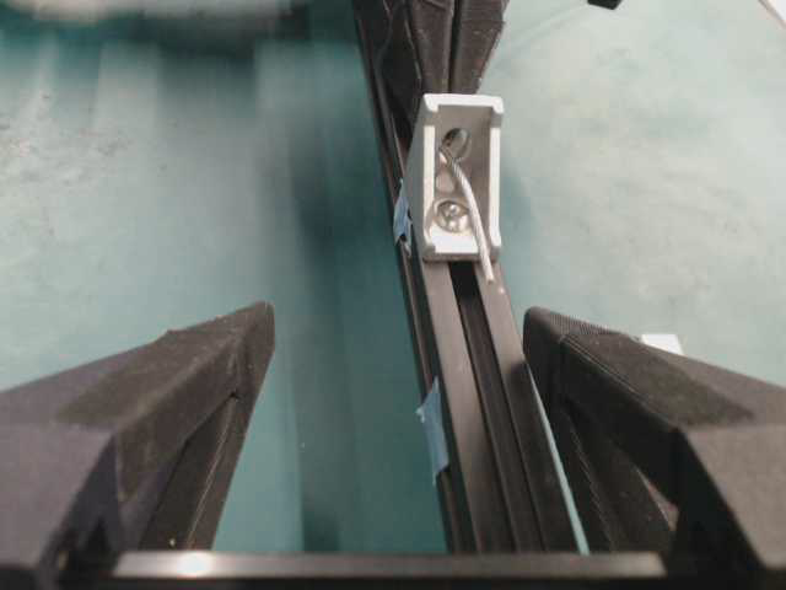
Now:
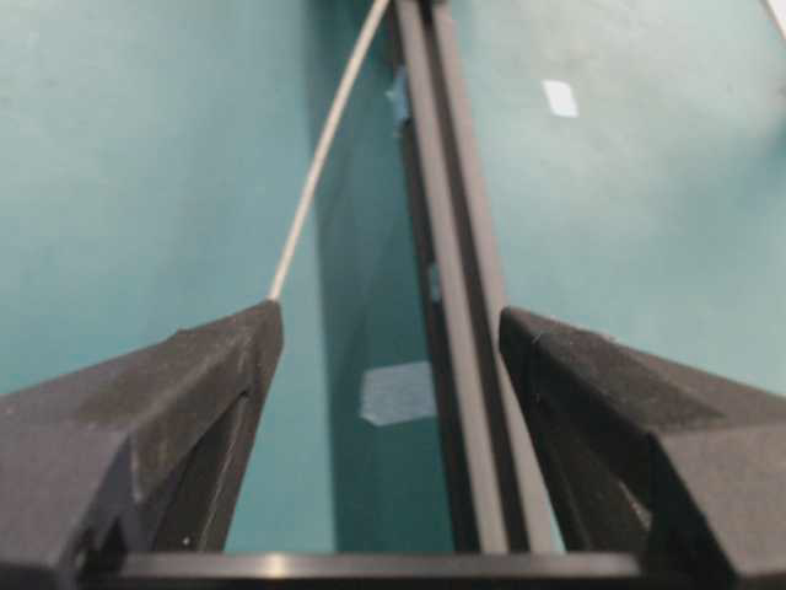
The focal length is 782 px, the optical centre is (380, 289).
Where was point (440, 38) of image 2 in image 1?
[485, 323]
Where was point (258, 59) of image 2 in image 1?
hidden
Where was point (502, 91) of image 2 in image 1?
hidden
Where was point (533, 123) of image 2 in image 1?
hidden
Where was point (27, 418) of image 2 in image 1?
on the gripper
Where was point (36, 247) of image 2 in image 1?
out of view
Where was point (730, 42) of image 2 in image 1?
out of view
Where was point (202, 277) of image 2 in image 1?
out of view
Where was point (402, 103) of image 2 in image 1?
[436, 437]
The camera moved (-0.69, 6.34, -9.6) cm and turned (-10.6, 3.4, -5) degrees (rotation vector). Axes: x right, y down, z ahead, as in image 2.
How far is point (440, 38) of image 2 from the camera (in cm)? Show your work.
In image 1: (485, 323)
Lens distortion: small
With the camera's turn undone = (485, 323) rotated by (10.6, -3.4, 5) degrees = (442, 185)
Shift in y = 185 − 38 = 147 px
Pixels from centre = 185 − 289 = -104 px
Depth = (focal length × move down − pixels from centre × move ahead) / shift = (782 × 6.34 − (-104) × (-9.6)) / 147 = (4957.88 − 998.4) / 147 = 3959.48 / 147 = 26.9 cm
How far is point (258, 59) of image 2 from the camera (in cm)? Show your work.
In image 1: hidden, so can't triangulate
Depth by eye ≈ 29.3 cm
